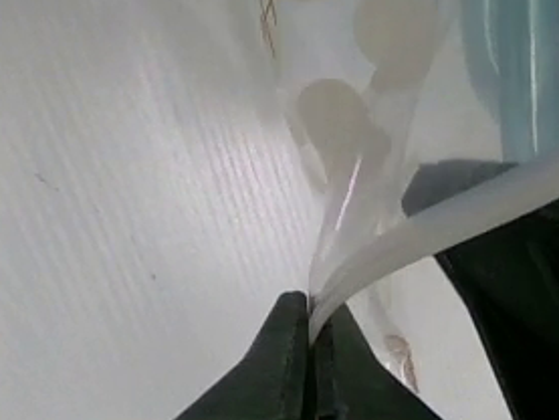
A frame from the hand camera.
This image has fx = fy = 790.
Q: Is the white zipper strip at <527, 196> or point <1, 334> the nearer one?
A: the white zipper strip at <527, 196>
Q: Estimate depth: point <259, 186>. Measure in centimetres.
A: 27.5 cm
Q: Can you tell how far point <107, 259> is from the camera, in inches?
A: 10.7 in
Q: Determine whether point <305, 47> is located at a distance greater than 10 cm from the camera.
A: yes
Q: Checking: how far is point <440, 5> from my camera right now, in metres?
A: 0.271 m
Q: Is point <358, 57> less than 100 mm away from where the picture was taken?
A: no
